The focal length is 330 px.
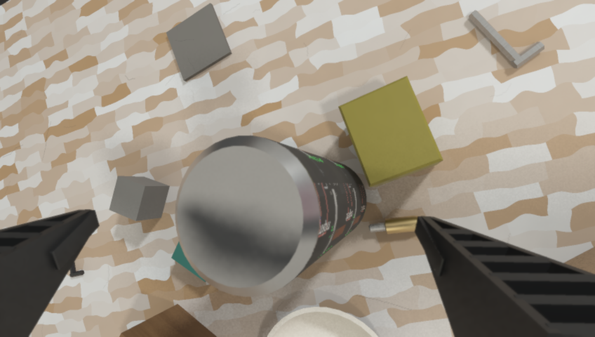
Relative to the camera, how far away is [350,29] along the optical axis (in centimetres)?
23.5

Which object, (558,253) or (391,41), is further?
(391,41)

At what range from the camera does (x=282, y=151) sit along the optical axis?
10.6cm

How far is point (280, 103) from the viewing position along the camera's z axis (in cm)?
24.9

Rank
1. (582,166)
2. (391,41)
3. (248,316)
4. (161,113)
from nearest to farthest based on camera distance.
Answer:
(582,166), (391,41), (248,316), (161,113)

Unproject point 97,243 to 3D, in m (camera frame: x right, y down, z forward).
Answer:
(-0.178, 0.067, 0.297)

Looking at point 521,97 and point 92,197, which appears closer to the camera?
point 521,97

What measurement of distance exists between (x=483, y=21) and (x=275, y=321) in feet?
0.792

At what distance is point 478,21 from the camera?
0.672 ft

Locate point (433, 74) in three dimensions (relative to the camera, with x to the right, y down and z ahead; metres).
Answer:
(0.088, -0.061, 0.216)

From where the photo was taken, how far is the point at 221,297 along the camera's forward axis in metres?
0.257

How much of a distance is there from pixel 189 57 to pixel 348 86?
0.133m

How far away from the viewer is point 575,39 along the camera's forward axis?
19.3 centimetres

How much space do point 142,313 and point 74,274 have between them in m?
0.077

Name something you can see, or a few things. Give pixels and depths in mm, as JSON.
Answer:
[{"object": "block", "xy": [390, 133], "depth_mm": 178}, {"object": "hex key", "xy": [504, 44], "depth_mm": 200}, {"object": "tile", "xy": [198, 42], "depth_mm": 270}, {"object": "cube", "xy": [139, 198], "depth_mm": 251}, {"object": "plug", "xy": [396, 225], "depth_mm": 210}, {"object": "can", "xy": [263, 213], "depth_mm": 104}]

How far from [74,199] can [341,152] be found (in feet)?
0.823

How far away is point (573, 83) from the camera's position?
193 millimetres

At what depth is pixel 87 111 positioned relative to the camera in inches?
12.15
